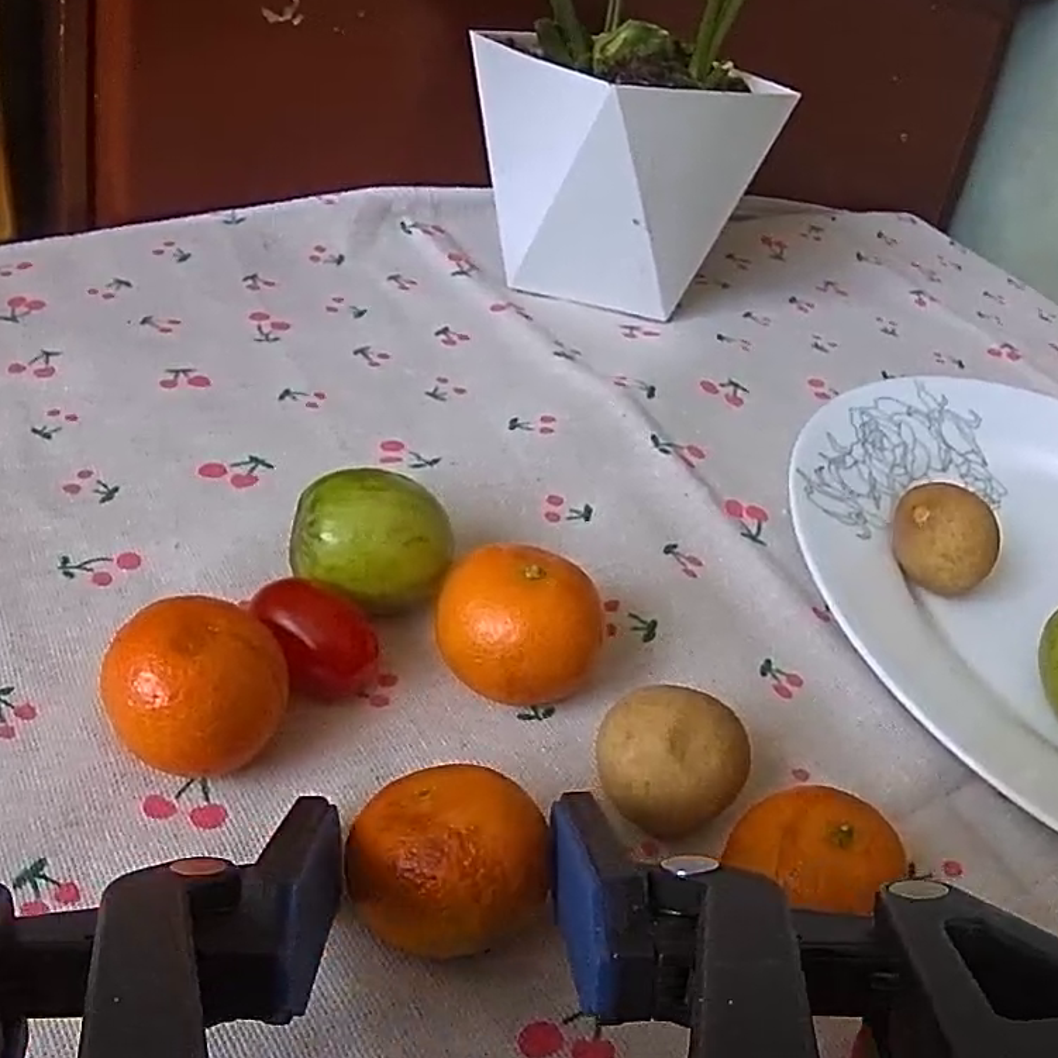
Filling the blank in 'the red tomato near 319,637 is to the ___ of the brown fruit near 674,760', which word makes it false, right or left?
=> Right.
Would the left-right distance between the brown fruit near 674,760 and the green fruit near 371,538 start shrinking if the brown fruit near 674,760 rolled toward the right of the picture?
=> No.
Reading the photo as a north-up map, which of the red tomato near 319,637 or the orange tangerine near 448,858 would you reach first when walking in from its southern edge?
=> The orange tangerine.
